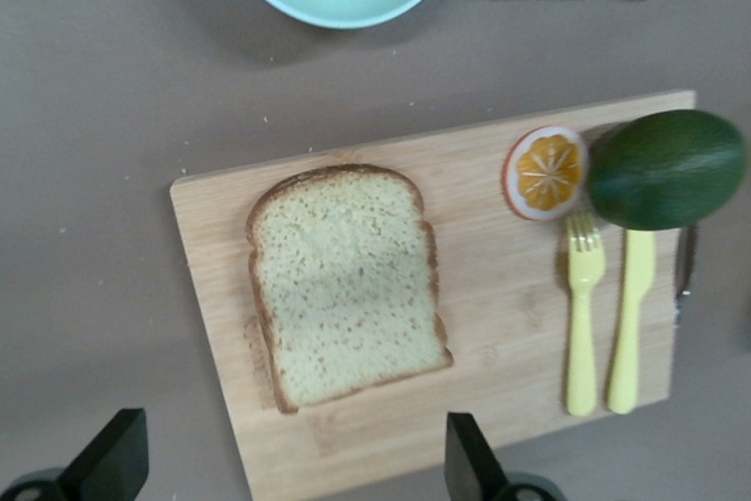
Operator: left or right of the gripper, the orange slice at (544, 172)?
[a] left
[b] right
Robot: b
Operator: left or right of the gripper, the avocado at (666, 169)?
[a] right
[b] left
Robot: a
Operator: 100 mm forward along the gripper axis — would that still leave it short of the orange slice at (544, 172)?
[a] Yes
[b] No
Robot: a
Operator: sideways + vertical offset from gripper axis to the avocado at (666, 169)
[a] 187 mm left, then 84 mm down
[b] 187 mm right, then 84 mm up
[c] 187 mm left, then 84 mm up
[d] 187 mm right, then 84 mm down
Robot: b
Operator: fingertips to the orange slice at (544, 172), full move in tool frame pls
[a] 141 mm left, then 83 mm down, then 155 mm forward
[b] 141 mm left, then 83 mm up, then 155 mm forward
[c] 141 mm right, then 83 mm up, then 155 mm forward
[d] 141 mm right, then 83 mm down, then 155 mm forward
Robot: c
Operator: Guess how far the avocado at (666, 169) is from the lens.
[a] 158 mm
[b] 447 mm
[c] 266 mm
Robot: c
